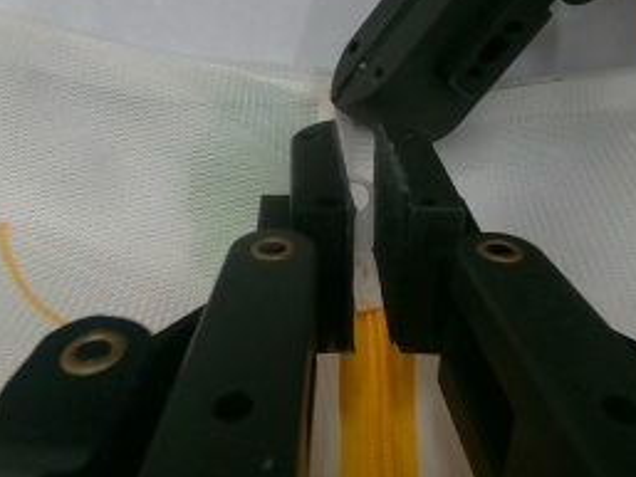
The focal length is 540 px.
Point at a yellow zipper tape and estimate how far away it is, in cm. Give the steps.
Location: (379, 423)
Endpoints: (339, 395), (413, 393)
Span in the image = √((413 − 339)² + (395 − 393)²) = 74 px
Physical span ≈ 1.2 cm
Distance from the camera = focal length × physical span / span in the image = 540 × 1.2 / 74 = 8.8 cm
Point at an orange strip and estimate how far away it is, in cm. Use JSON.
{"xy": [1, 231], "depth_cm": 10.1}
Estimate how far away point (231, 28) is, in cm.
12.7
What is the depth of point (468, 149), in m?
0.114
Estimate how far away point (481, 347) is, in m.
0.063
